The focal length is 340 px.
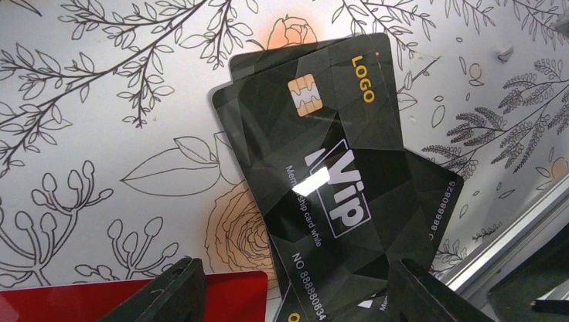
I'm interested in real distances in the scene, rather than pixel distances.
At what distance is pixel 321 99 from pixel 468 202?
0.08 metres

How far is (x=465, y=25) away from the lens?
0.388 feet

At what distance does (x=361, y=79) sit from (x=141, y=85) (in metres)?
0.07

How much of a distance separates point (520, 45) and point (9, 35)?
0.544ft

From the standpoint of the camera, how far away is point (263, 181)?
0.333 ft

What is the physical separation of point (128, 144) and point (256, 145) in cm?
3.4

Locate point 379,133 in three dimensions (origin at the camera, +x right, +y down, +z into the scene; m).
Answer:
(0.032, -0.009, 0.113)

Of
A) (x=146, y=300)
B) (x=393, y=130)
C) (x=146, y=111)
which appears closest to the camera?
(x=146, y=300)

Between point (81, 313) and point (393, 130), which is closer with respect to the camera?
point (81, 313)

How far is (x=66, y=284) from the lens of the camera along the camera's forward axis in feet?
0.29

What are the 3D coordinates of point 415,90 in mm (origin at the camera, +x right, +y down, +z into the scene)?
(46, -25, 115)

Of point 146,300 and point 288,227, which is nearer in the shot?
point 146,300

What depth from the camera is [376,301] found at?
0.401 feet

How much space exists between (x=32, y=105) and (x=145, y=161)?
2.9 cm

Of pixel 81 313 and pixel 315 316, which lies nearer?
pixel 81 313

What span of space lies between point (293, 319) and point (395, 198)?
0.177ft

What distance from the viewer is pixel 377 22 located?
0.11 m

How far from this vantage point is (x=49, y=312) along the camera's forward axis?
0.09m

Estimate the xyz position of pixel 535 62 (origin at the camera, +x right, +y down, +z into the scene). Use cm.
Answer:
(10.2, -4.0, 13.2)

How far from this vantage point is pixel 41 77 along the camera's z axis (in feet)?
0.26

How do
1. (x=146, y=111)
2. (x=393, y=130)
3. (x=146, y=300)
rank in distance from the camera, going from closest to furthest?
1. (x=146, y=300)
2. (x=146, y=111)
3. (x=393, y=130)

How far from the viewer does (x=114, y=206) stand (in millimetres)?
90

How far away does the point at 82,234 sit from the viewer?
88mm
